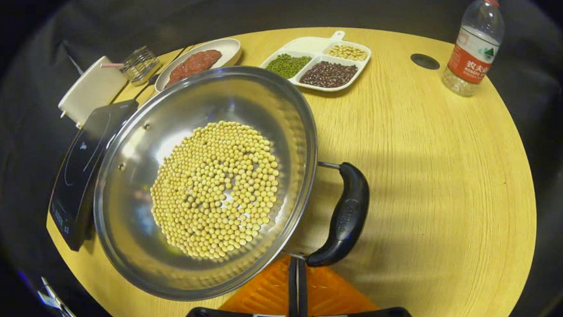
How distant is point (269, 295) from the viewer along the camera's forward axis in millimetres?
84

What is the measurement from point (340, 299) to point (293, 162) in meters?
0.135

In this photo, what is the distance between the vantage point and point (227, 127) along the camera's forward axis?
0.819ft

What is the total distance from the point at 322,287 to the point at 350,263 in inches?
3.07

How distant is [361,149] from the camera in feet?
0.693

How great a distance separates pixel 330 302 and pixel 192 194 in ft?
0.624

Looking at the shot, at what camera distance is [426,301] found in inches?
4.34

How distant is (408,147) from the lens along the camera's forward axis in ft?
0.650

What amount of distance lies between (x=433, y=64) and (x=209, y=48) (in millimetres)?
485

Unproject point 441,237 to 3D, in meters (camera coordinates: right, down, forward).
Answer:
(0.148, 0.082, 0.140)

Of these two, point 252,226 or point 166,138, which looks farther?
point 166,138

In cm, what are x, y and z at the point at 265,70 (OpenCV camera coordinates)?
(-1.8, -10.5, 20.2)

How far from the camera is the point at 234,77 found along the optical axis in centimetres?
22.3

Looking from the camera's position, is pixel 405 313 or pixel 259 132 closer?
pixel 405 313

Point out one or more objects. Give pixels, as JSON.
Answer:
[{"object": "pot handle", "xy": [344, 218]}]

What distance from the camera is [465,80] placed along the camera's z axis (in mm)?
189

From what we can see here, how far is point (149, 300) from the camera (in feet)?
0.547
